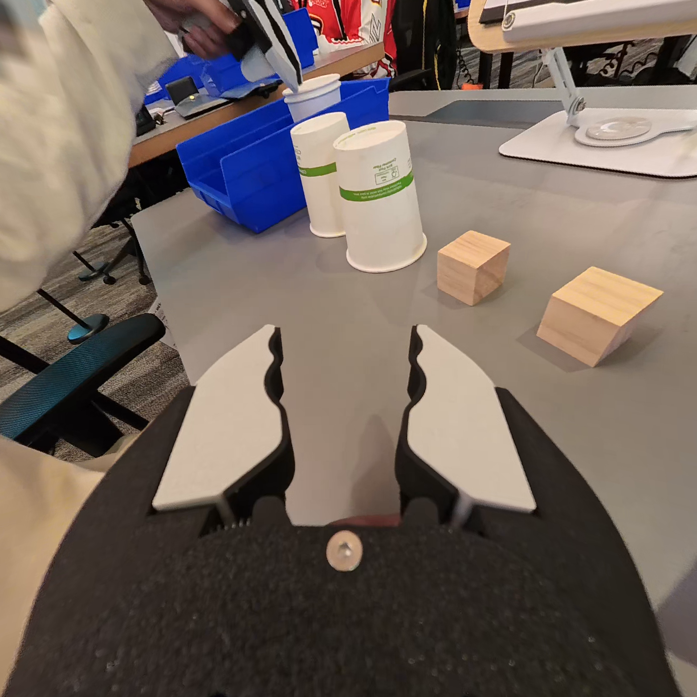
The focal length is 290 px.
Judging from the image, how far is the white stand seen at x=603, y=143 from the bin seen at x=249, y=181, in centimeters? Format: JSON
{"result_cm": 43.2}

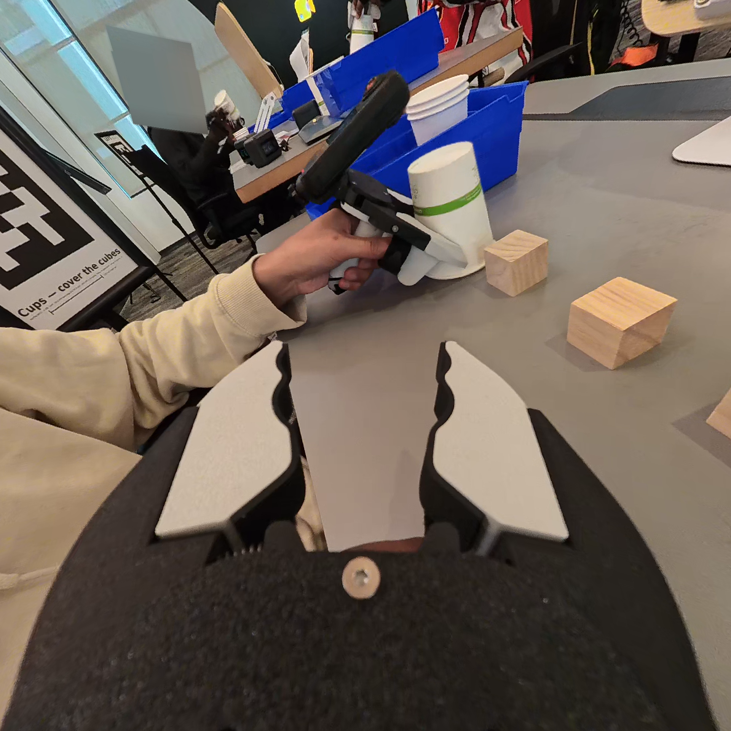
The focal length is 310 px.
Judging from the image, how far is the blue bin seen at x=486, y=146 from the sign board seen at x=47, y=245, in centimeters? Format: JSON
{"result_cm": 65.4}

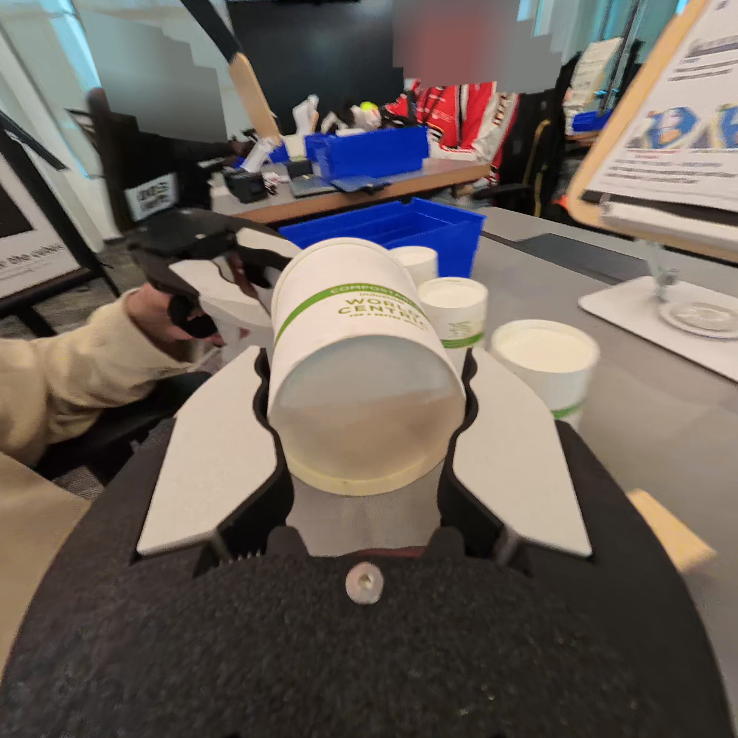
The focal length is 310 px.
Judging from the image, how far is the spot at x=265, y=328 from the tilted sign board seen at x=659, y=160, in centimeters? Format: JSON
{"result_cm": 42.1}

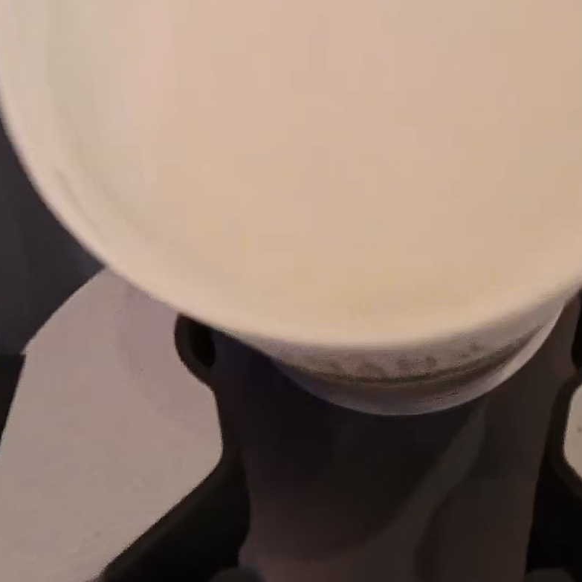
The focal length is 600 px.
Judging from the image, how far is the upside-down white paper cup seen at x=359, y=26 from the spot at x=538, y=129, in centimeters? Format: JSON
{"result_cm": 1.8}

